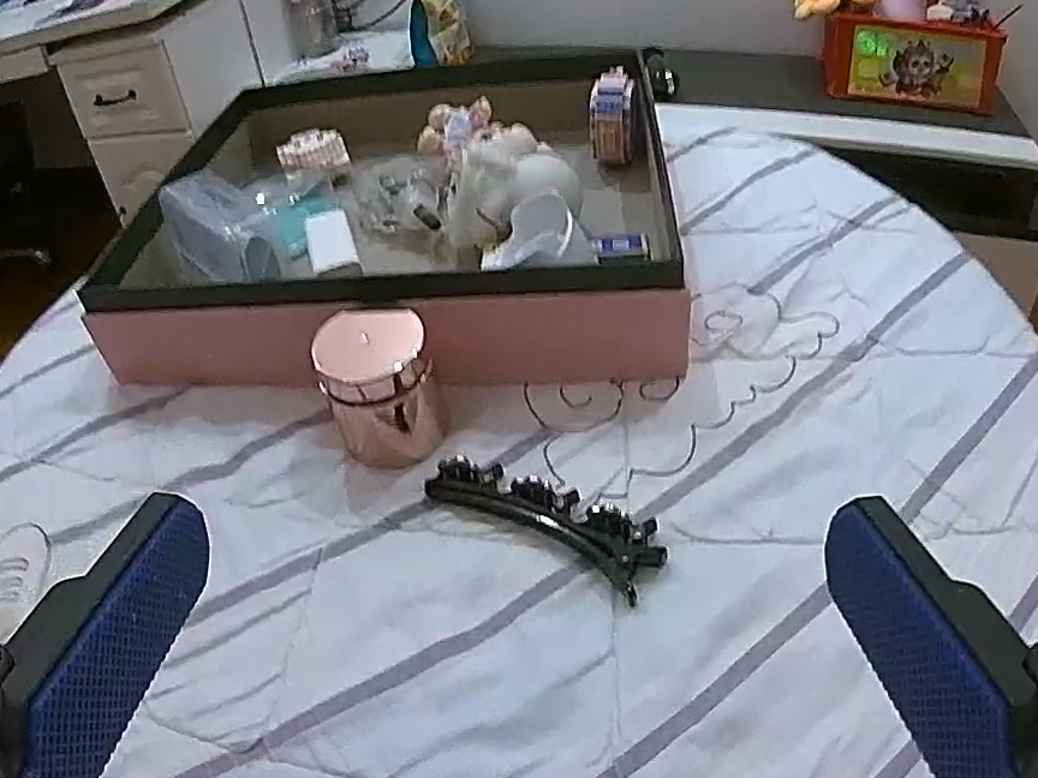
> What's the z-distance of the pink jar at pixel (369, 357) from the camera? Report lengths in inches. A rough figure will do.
11 in
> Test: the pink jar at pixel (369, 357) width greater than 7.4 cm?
No
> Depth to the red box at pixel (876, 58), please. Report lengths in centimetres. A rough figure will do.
112 cm
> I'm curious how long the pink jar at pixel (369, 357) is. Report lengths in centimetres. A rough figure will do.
6 cm
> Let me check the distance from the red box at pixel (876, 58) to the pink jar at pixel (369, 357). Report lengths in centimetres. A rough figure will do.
117 cm
